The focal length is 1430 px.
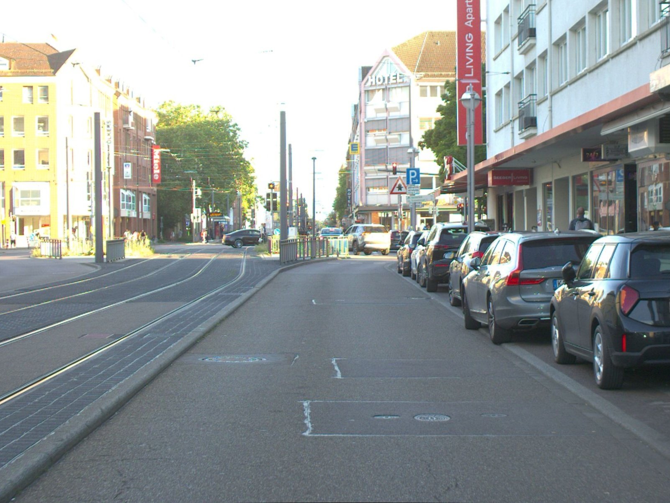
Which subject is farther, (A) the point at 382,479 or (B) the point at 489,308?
(B) the point at 489,308

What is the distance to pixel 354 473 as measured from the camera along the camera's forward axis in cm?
903

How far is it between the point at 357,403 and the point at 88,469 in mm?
3916

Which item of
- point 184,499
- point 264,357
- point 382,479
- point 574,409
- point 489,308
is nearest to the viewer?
point 184,499

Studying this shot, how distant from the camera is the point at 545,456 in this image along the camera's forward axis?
9.88 metres

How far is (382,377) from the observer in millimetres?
14997

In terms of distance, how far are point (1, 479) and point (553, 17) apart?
125ft

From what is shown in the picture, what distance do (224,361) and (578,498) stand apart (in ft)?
29.1

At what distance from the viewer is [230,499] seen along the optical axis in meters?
8.21

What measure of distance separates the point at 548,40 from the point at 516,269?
28.3m

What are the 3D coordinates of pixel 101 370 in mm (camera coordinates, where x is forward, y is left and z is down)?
(14736, 2391, 1214)

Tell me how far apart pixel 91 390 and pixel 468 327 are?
33.6ft

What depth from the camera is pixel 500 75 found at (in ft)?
195

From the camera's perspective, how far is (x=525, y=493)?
8.38 m

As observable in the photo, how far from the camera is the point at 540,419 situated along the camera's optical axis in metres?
11.7

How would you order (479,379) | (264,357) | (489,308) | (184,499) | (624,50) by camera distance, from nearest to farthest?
(184,499), (479,379), (264,357), (489,308), (624,50)

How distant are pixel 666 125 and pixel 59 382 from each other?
1397 cm

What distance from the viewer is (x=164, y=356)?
16.2 metres

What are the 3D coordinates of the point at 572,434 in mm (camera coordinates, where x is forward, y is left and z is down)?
(10800, -1789, 1368)

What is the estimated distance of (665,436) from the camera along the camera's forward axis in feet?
34.7

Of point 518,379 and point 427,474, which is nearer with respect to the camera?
point 427,474

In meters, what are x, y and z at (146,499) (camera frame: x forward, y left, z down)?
(8.20, 1.07, 1.40)

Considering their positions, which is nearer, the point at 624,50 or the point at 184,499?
the point at 184,499
